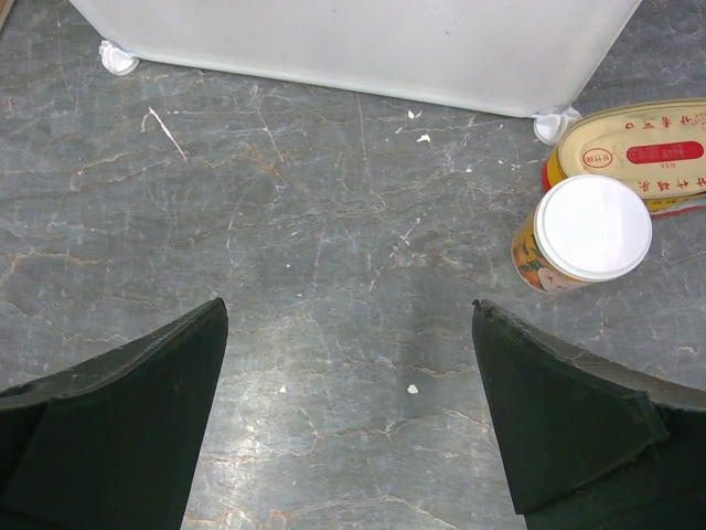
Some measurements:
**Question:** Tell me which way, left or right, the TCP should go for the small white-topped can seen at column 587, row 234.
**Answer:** Confirmed: right.

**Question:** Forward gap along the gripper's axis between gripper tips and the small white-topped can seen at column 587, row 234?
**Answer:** About 0.094 m, forward only.

